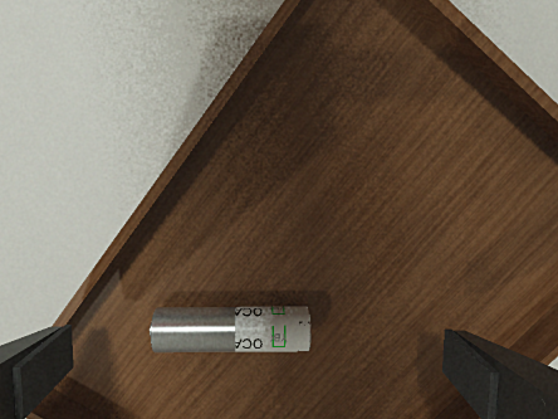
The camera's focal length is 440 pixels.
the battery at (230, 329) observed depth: 5.4 inches
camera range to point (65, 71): 5.0 inches
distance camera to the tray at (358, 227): 5.6 inches
